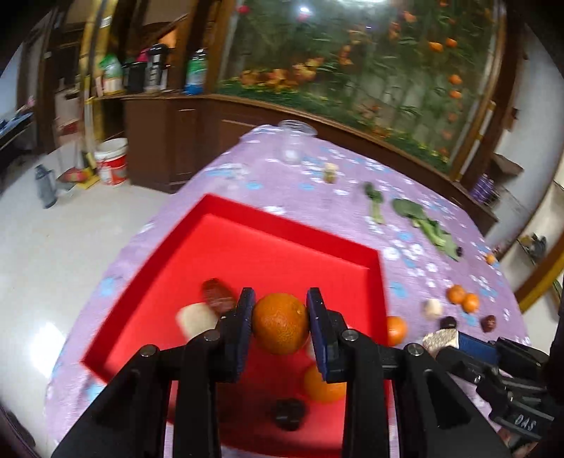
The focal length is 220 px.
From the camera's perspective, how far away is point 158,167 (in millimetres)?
1302

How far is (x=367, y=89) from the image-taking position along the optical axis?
3.394 ft

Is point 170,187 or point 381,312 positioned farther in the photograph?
point 170,187

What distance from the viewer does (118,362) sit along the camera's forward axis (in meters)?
0.12

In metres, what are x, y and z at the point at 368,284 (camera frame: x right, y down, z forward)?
(0.109, 0.059, 0.250)

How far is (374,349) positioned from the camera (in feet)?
0.22

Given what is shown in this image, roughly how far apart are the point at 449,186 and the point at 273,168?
1495 mm

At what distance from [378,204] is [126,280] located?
0.45m

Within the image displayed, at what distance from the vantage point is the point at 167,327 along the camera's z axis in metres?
0.16

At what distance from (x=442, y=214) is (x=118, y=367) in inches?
30.69

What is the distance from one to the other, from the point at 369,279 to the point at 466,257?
0.38 m

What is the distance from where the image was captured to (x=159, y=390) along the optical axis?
52mm

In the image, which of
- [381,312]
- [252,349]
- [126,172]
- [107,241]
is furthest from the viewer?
[126,172]

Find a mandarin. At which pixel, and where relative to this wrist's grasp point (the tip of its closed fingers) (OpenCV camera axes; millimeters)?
(280,323), offset (0, 6, -34)

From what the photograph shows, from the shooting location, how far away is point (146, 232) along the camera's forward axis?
0.23 metres

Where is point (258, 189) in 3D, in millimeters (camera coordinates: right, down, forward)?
(-37, -80, 355)

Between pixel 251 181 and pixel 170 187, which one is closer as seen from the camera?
pixel 251 181

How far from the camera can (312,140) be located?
630 mm
